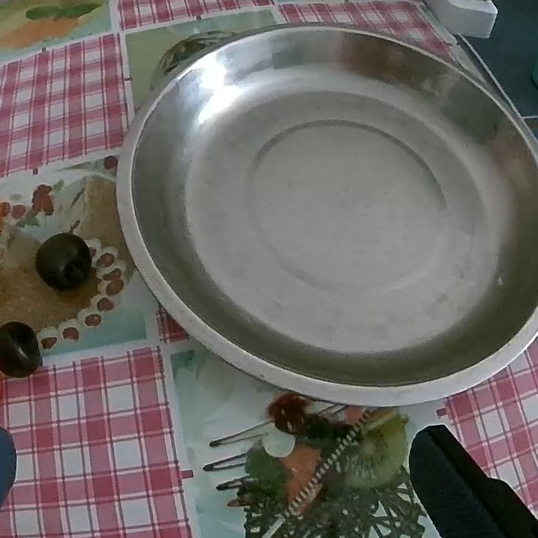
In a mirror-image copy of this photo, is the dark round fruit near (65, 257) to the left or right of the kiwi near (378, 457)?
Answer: Right
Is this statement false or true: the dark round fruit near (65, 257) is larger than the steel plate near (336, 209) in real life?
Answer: False
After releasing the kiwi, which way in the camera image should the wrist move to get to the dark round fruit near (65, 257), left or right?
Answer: Left
